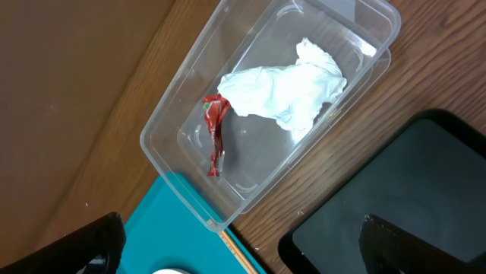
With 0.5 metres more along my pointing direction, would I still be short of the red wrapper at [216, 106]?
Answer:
No.
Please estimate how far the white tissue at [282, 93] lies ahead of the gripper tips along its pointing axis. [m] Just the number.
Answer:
0.258
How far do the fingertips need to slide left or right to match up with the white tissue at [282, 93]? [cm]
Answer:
right 5.5
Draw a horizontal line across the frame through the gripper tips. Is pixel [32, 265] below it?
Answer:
Yes.
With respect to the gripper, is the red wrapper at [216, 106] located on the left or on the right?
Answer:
left
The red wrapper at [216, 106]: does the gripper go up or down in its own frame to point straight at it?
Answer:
down
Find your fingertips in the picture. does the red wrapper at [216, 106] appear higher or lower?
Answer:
Higher.
